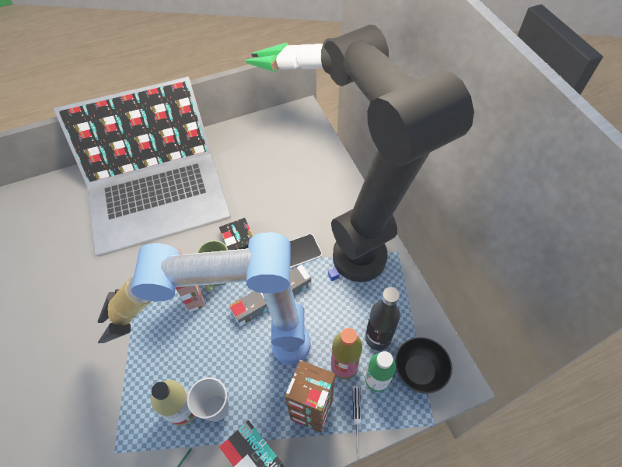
From this vantage point, how far off is the bottle seen at (380, 371)?
A. 143.9 in B. 71.4 in C. 35.5 in D. 17.6 in
C. 35.5 in
What's the depth of the bowl seen at (423, 365) in this frame?
A. 20.0 in B. 40.1 in
B. 40.1 in
the depth at the point at (473, 341)?
A. 48.4 in B. 87.0 in
A. 48.4 in
The cup seen at (208, 399) — depth?
A. 38.9 in B. 20.3 in
A. 38.9 in
Work out which of the point at (215, 407) and the box seen at (310, 395) is closer to the camera.
A. the point at (215, 407) B. the box seen at (310, 395)
B. the box seen at (310, 395)
Now determine: the point at (167, 126) or the point at (494, 135), which is farther from the camera?
A. the point at (167, 126) B. the point at (494, 135)
A. the point at (167, 126)
Estimate the camera's range to the point at (89, 114).
A. 48.3 in B. 92.9 in
A. 48.3 in
Checking: how far is the cup seen at (208, 399) from the bottle seen at (380, 371)?
A. 24.2 in B. 14.7 in
B. 14.7 in
